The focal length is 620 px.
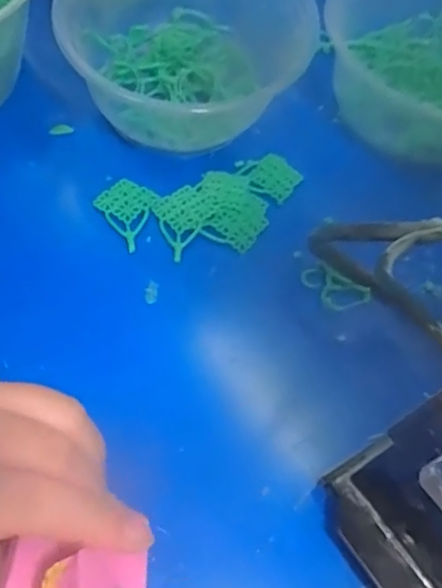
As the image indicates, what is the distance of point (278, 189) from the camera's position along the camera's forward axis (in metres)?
0.358

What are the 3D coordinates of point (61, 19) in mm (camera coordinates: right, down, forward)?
(-88, -147, 338)

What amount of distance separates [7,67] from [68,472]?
0.257 m

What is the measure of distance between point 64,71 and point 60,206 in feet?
0.310

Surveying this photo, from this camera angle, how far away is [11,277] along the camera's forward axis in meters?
0.471

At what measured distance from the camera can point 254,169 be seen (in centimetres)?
36.4

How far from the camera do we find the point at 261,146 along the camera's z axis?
39.2 centimetres

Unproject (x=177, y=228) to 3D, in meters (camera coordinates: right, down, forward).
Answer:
(-0.026, -0.034, 0.335)

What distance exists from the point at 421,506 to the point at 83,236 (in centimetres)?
30.7

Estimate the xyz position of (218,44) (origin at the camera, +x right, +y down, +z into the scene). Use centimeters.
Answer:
(-0.5, -14.8, 38.9)

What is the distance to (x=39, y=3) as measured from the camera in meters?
0.352

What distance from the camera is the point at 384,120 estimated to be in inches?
14.46

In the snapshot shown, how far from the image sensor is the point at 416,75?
38.2 centimetres

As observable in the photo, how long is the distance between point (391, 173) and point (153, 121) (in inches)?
5.45

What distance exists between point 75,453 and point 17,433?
0.77 inches

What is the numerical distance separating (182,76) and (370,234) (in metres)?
0.158

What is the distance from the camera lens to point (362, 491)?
0.261m

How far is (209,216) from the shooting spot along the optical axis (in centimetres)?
33.8
